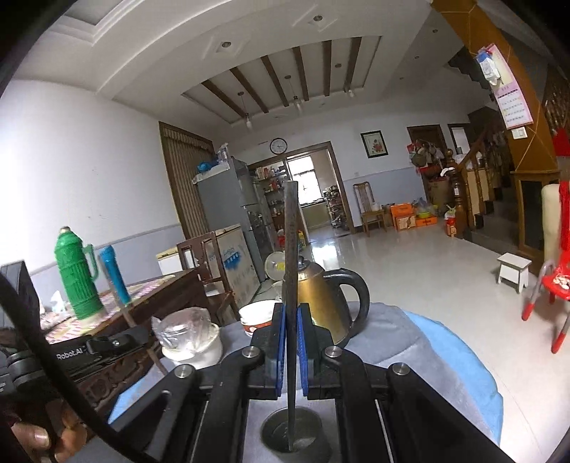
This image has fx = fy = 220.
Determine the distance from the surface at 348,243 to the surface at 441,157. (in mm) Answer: 3181
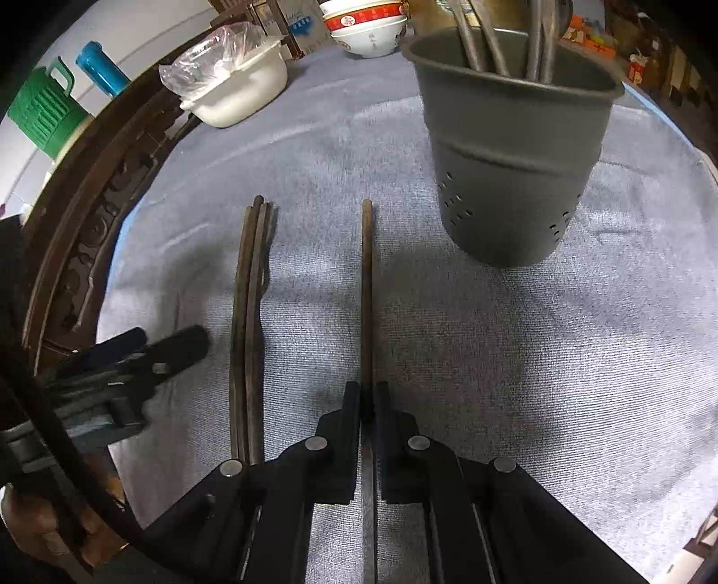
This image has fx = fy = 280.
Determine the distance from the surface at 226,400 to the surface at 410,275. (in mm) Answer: 135
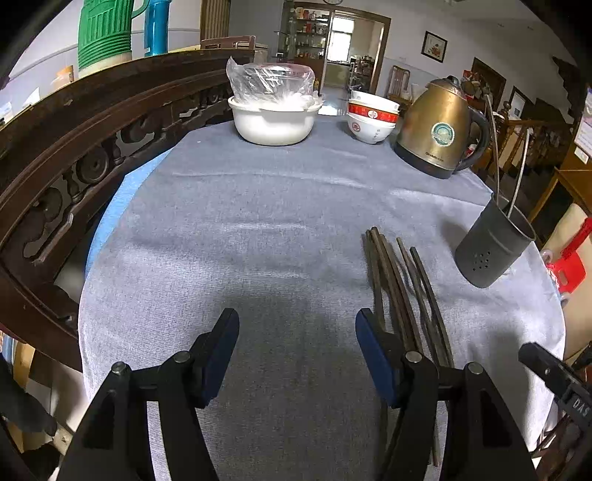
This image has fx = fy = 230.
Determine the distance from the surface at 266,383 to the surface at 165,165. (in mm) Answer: 354
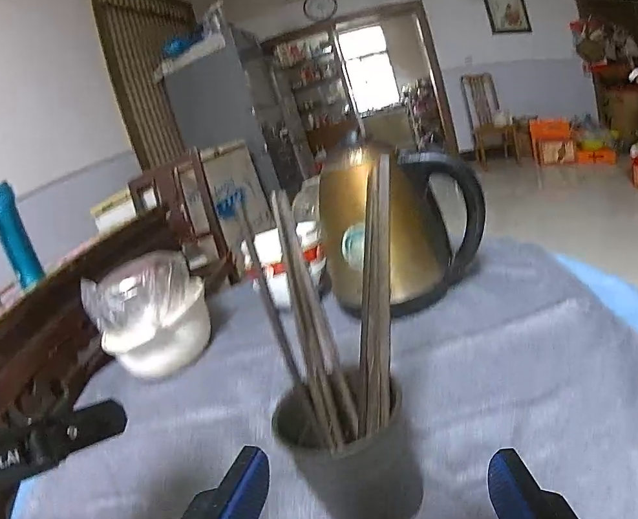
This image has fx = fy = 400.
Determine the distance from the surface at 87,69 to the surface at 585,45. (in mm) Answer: 4800
